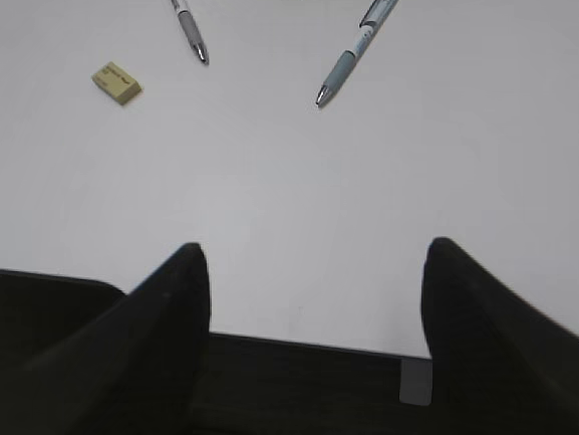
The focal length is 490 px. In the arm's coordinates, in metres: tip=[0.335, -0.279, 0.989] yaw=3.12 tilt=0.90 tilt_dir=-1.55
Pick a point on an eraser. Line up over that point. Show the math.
Eraser: at (112, 78)
Where the gripper would land: (331, 369)
Gap right in the picture ≈ -0.167 m
Gap up in the picture ≈ 0.213 m
Picture right, in the arm's axes = (cos(yaw), sin(yaw)) = (cos(3.12), sin(3.12)) = (-1.000, 0.022)
Picture up, in the arm's axes = (-sin(yaw), cos(yaw)) = (-0.022, -1.000)
Move = gap right * picture right + gap up * picture up = -0.167 * (-1.000, 0.022) + 0.213 * (-0.022, -1.000) = (0.162, -0.217) m
Goal = tip + move = (0.335, -0.279) + (0.162, -0.217) = (0.497, -0.496) m
Distance to move = sqrt(0.162^2 + (-0.217)^2) = 0.271 m
Lined up to begin with (within 0.02 m)? 0.271 >= 0.02, so no
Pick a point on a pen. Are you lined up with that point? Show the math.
Pen: at (386, 0)
Where the gripper would land: (331, 369)
Gap right in the picture ≈ 0.055 m
Gap up in the picture ≈ 0.295 m
Picture right, in the arm's axes = (cos(yaw), sin(yaw)) = (cos(3.12), sin(3.12)) = (-1.000, 0.022)
Picture up, in the arm's axes = (-sin(yaw), cos(yaw)) = (-0.022, -1.000)
Move = gap right * picture right + gap up * picture up = 0.055 * (-1.000, 0.022) + 0.295 * (-0.022, -1.000) = (-0.061, -0.294) m
Goal = tip + move = (0.335, -0.279) + (-0.061, -0.294) = (0.274, -0.573) m
Distance to move = sqrt((-0.061)^2 + (-0.294)^2) = 0.300 m
Lined up (within 0.02 m)? 0.300 >= 0.02, so no
